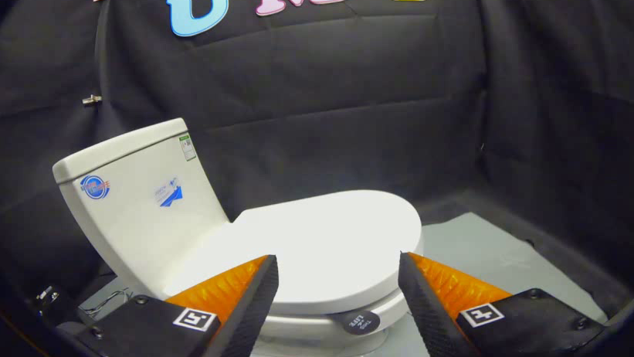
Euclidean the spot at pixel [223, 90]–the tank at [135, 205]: 0.669 m.
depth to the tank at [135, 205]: 0.376 m.
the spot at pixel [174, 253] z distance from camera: 0.431 m.
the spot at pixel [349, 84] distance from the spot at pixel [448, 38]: 0.452 m.
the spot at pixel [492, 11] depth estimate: 0.583 m.
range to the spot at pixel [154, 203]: 0.422 m.
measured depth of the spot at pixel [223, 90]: 0.875 m.
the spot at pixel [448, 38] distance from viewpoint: 0.718 m.
